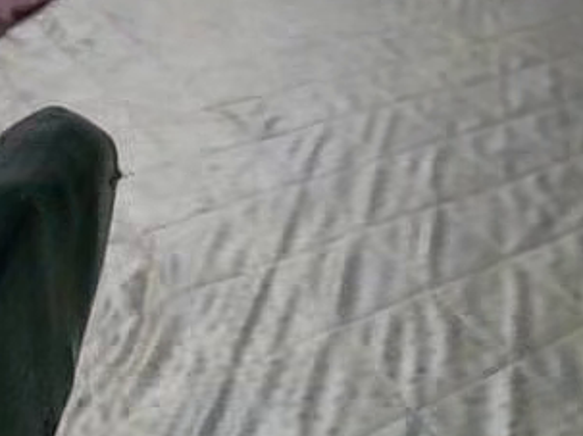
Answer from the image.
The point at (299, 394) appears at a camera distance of 60 cm.
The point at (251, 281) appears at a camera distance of 70 cm.
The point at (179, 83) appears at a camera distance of 99 cm.
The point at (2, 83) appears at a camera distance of 99 cm.
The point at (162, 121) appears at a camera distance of 91 cm.
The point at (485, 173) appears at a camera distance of 84 cm.
